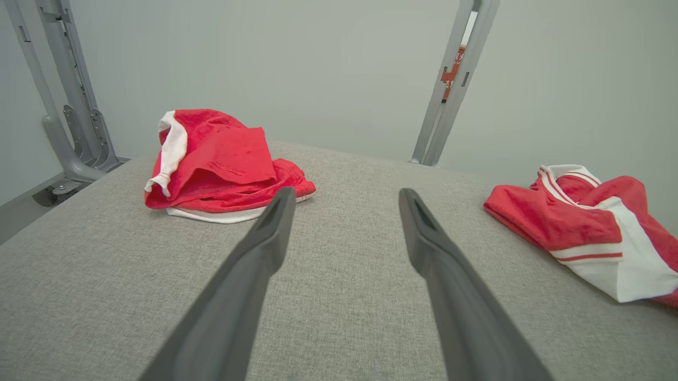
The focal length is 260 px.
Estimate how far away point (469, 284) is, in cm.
6.6
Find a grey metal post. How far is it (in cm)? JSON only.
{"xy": [83, 173], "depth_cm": 73.3}
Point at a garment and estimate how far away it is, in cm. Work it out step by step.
Pixel: (217, 180)
Endpoints: (159, 154), (314, 190)
Size in pixels = √((314 - 159)² + (190 - 154)²) = 159 px
Actual size ≈ 17.8 cm
Depth = focal length × actual size / size in pixels = 260 × 17.8 / 159 = 29.1 cm
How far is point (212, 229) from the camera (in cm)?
25.5
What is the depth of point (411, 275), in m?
0.237
